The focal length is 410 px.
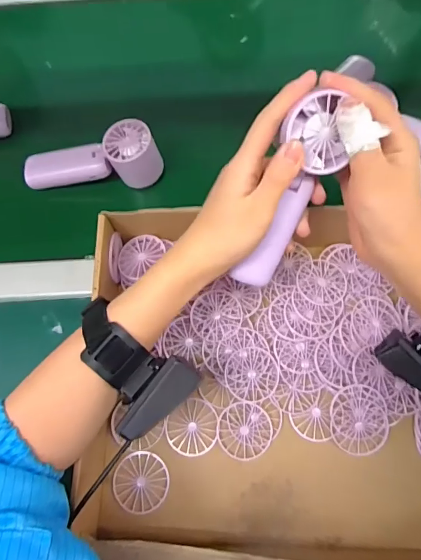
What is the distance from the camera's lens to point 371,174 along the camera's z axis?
0.275 metres

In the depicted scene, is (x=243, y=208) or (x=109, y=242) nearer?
(x=243, y=208)

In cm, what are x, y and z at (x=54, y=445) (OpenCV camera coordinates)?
(-10.5, 11.2, 27.4)

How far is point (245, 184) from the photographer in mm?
289

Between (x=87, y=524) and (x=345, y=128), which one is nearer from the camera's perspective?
(x=345, y=128)

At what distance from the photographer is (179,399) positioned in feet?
0.996

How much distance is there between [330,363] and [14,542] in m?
0.282

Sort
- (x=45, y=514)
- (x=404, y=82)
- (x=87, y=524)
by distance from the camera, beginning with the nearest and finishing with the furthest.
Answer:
1. (x=45, y=514)
2. (x=87, y=524)
3. (x=404, y=82)

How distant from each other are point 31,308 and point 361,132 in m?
0.352

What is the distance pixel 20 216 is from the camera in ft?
3.357

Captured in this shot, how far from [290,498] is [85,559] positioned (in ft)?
0.618

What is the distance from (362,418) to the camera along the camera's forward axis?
0.371 meters

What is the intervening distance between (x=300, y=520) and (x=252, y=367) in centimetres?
13.6

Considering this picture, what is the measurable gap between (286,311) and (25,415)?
24.3cm

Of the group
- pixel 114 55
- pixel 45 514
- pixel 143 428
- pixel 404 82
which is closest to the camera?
pixel 45 514

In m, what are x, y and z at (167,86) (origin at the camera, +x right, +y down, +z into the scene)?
(-0.122, -0.551, 1.160)

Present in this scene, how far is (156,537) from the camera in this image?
0.351 meters

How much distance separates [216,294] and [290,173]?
6.51 inches

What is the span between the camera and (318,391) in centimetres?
38.5

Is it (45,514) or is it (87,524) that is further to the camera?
(87,524)

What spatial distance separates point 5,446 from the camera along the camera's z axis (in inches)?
10.24

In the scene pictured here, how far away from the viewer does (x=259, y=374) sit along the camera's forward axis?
15.32 inches

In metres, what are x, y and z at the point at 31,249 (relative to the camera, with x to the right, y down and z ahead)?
(-0.474, -0.082, 1.078)
